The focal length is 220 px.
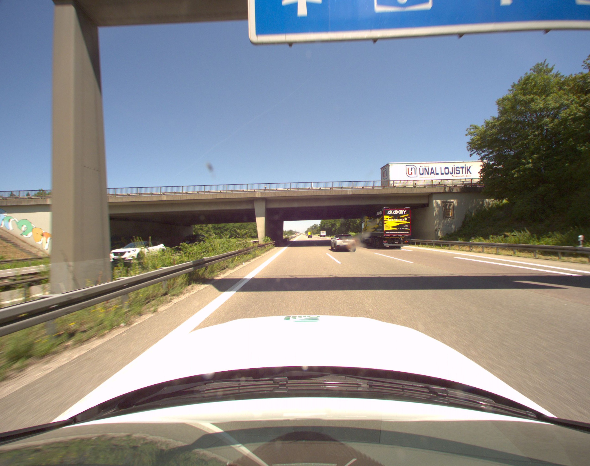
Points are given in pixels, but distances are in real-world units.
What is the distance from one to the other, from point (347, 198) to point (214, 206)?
1624 centimetres

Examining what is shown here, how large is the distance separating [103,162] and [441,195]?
3089cm

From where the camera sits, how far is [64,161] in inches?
179

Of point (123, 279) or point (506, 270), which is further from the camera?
point (506, 270)

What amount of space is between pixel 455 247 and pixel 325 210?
18125mm

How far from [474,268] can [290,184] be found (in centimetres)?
1960

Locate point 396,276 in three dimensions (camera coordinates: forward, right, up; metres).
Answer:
(7.89, 3.49, -1.57)

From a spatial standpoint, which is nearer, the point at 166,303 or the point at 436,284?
the point at 166,303

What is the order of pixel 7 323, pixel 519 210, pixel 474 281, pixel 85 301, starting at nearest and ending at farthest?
pixel 7 323 < pixel 85 301 < pixel 474 281 < pixel 519 210

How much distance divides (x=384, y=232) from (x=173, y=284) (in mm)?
18596

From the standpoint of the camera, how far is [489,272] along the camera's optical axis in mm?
8387

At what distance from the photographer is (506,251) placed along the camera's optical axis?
1647 centimetres

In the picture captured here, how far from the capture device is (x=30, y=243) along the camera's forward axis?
24.3 m

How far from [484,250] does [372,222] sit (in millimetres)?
9964

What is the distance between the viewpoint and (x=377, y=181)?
31.3 meters

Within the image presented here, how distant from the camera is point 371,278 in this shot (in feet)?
24.4

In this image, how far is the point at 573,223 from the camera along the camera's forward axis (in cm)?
1513

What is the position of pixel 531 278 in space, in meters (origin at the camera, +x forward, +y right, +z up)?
(7.25, 7.62, -1.52)

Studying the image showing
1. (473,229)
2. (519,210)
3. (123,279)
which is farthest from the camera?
(473,229)

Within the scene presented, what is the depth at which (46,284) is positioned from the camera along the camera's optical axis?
5311 mm

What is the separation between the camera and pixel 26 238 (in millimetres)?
24238

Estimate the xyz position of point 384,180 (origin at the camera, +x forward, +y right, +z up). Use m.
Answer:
(26.28, 10.12, 6.00)

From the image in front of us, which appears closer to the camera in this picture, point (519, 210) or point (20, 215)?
point (519, 210)
